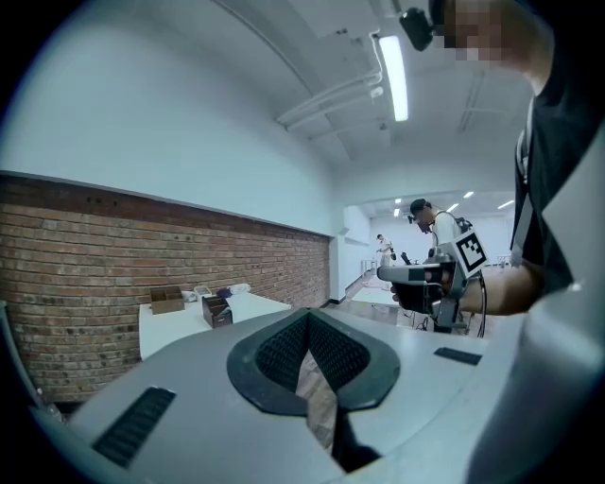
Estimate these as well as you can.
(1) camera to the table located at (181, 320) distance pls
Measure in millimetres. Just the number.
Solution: 520
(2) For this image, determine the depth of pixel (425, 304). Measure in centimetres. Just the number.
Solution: 19.7
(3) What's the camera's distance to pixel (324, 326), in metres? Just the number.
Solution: 0.088
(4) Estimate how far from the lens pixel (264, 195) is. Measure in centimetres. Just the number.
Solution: 134.5
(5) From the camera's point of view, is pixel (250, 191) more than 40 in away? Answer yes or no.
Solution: Yes.
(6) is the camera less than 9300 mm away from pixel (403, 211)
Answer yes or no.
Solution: Yes.
